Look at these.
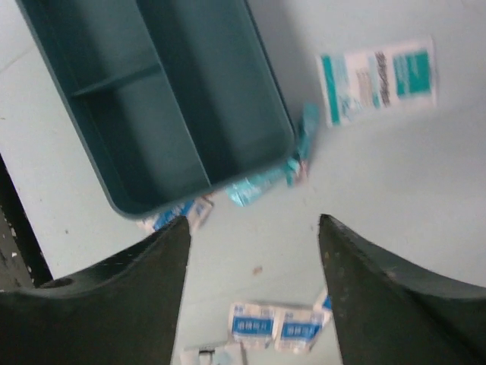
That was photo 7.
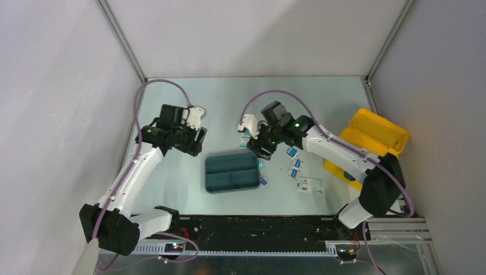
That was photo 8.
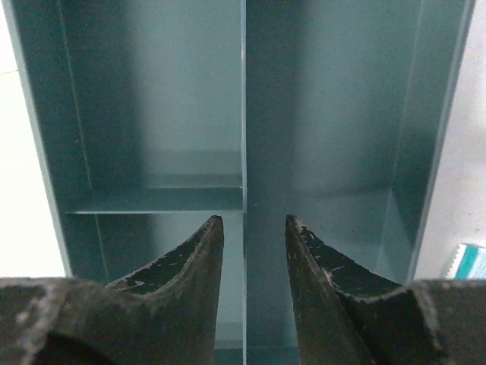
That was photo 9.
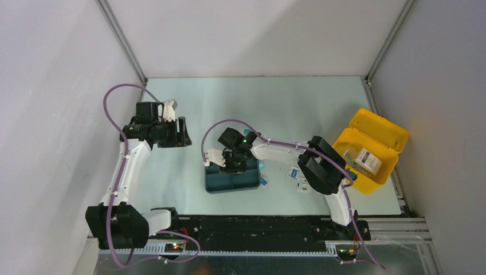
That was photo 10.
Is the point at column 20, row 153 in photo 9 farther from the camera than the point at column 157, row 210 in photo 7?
No

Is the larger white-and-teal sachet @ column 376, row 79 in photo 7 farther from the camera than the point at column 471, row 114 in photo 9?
Yes

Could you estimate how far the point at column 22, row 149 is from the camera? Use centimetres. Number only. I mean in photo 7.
28.5

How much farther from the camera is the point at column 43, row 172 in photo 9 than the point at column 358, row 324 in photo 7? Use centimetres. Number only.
4.2

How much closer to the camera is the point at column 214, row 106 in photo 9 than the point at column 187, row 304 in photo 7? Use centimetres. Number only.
16.6

